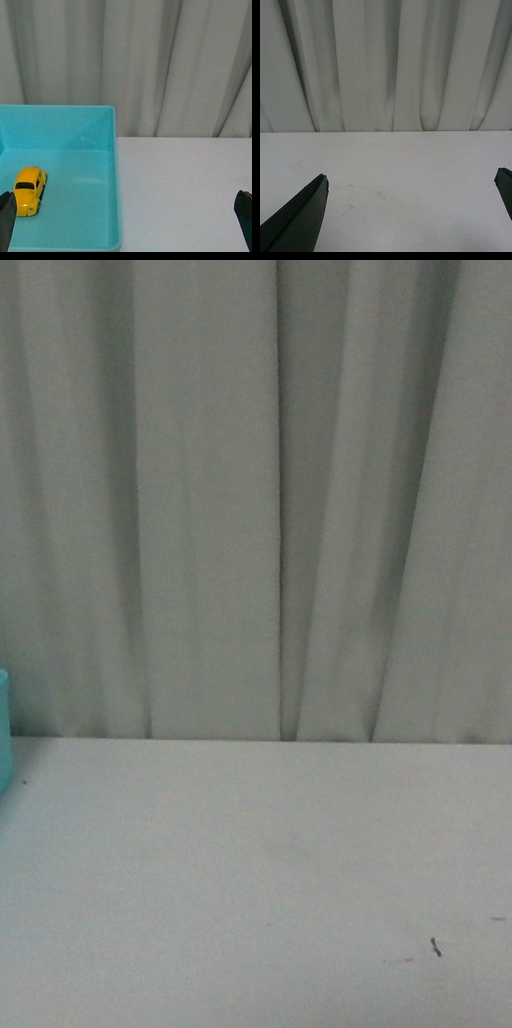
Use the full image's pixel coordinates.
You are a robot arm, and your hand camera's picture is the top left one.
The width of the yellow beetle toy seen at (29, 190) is 4 centimeters.
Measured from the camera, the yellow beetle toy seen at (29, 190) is 40 centimeters away.
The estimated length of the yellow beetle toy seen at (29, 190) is 8 centimeters.
